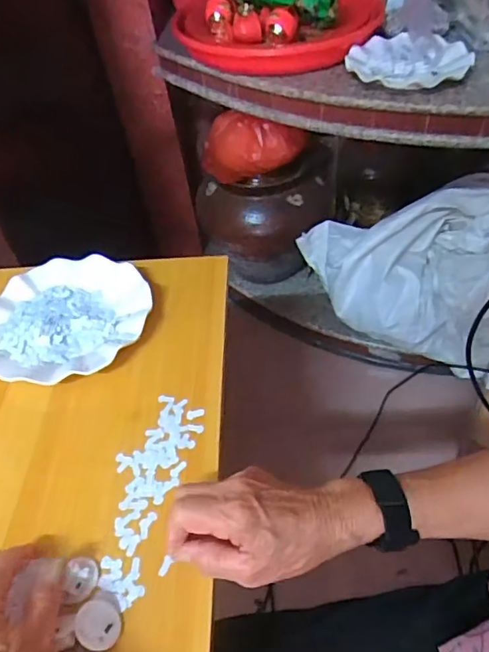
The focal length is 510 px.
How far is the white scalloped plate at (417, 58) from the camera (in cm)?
78.2
